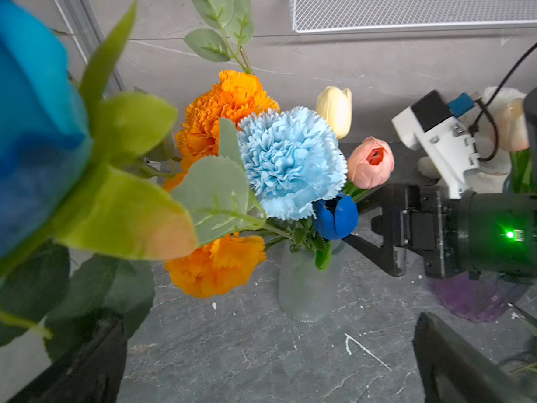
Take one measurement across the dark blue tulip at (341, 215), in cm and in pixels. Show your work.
True size ≈ 3.6 cm
Opposite edges: (313, 225), (358, 210)
Apparent size = √((358 - 313)² + (225 - 210)²) = 47 px
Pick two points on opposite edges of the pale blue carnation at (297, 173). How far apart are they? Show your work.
True size ≈ 6.1 cm
Opposite edges: (280, 112), (310, 216)
Apparent size = √((310 - 280)² + (216 - 112)²) = 108 px
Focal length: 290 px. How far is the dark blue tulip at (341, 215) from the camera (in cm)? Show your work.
Depth = focal length · true size / apparent size = 290 · 3.6 / 47 = 22.2 cm
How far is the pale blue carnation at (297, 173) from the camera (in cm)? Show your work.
Depth = focal length · true size / apparent size = 290 · 6.1 / 108 = 16.4 cm
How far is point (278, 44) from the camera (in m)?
0.549
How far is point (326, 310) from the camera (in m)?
0.446
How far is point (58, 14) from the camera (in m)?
0.463
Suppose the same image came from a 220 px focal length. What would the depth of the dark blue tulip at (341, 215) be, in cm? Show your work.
Depth = focal length · true size / apparent size = 220 · 3.6 / 47 = 16.9 cm
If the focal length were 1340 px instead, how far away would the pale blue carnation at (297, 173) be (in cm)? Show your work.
Depth = focal length · true size / apparent size = 1340 · 6.1 / 108 = 75.7 cm
